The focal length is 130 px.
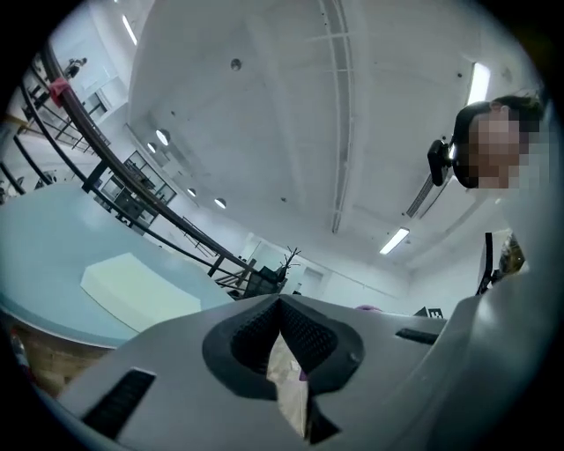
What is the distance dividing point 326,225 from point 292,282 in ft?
8.722

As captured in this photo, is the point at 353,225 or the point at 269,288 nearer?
the point at 269,288

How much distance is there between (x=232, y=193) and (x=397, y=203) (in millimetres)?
6321

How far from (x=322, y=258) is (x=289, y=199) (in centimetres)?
237.8

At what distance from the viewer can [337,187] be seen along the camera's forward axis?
3.028 m

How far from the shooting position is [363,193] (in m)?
2.814

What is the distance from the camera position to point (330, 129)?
2118 millimetres

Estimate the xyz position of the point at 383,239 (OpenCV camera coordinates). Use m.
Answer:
(3.165, 0.428, 3.565)

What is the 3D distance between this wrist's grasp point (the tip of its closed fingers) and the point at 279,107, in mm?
3189

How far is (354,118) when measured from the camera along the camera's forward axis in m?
1.674

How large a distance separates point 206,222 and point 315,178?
5.963m

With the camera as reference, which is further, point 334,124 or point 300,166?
point 300,166

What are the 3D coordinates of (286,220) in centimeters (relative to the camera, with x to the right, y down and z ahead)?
(18.8, -19.8, 545.2)

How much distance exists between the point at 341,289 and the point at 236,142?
5626mm

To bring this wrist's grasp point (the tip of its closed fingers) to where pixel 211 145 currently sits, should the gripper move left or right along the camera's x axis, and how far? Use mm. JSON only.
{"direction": "left", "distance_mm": 2476}

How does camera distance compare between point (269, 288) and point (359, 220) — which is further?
point (359, 220)

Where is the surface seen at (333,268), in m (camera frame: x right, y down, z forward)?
(1.754, 1.468, 4.282)

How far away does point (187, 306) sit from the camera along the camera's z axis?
36.5 cm

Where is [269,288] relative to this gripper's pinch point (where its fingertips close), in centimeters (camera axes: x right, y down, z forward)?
(-21.7, 95.9, 190.2)

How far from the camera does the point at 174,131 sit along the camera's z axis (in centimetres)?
387.5

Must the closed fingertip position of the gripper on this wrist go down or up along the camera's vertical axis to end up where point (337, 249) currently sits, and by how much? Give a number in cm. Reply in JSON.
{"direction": "down", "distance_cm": 81.8}

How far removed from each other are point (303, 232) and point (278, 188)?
1.941m

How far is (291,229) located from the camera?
5245 millimetres

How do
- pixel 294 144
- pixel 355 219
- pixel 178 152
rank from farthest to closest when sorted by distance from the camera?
pixel 178 152 → pixel 355 219 → pixel 294 144

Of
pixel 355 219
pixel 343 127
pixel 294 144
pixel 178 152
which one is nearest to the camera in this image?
pixel 343 127

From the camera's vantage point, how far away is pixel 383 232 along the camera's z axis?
10.976 ft

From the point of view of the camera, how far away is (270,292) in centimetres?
201.1
